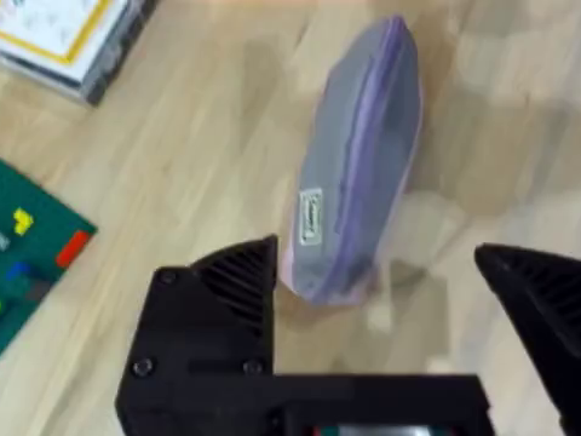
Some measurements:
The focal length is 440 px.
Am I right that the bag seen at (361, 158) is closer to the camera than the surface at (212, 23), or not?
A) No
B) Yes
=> B
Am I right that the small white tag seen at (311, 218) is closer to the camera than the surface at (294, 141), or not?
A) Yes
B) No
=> A
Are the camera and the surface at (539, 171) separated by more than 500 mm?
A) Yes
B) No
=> B
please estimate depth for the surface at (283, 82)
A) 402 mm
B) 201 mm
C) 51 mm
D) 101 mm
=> A
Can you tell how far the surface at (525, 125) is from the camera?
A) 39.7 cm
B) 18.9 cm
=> A
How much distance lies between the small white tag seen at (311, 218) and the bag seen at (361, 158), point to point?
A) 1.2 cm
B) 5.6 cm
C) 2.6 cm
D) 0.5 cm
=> B
